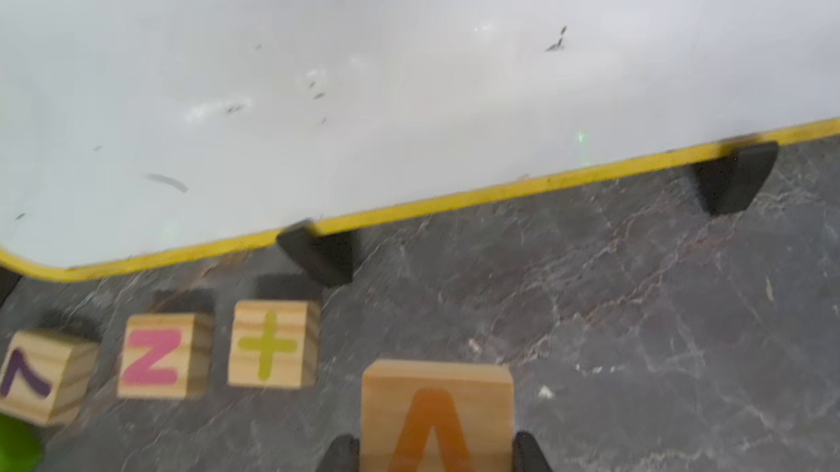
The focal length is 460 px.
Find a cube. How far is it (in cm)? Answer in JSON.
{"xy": [43, 381], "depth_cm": 18.9}
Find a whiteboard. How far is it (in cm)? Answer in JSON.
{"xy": [253, 21], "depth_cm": 13.2}
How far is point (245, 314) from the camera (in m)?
0.18
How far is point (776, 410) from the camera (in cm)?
15.7
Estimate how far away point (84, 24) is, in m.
0.13
